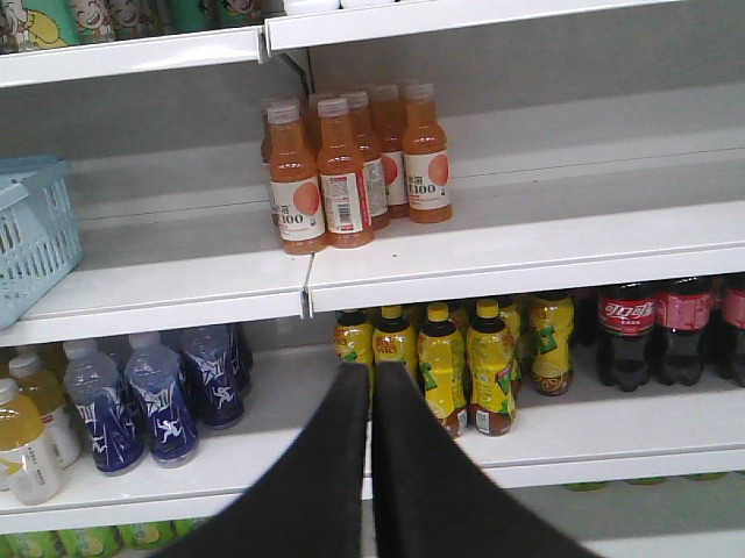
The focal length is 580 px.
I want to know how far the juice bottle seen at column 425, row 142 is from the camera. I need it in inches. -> 32.0 in
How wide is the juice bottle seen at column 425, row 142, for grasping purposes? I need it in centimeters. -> 6.1 cm
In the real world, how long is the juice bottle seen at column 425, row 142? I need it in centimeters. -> 19.4 cm
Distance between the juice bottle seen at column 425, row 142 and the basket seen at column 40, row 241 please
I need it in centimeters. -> 52.5 cm
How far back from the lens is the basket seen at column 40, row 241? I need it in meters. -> 0.746 m
